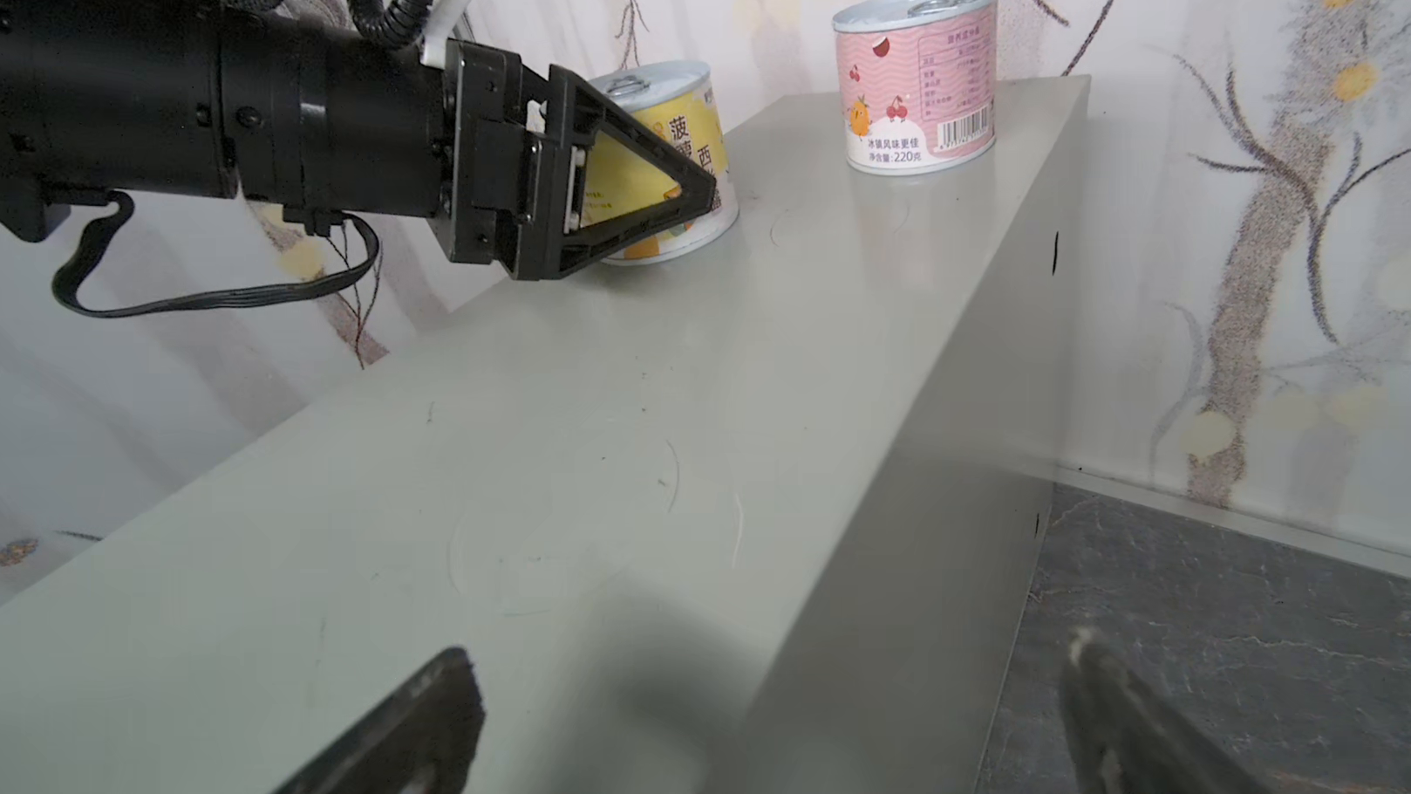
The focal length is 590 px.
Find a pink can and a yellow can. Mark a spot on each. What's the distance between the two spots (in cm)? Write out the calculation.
Pink can: at (914, 89), depth ≈ 26.0 cm
Yellow can: at (700, 137), depth ≈ 24.6 cm
Difference in the image plane ≈ 9.5 cm
Depth difference = 26.0 − 24.6 = 1.4 cm
Total distance = √(difference in the image plane² + depth difference²) = √(9.5² + 1.4²) = 9.6 cm
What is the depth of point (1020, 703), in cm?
41.5
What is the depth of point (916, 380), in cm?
16.5
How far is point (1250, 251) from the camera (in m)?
0.42
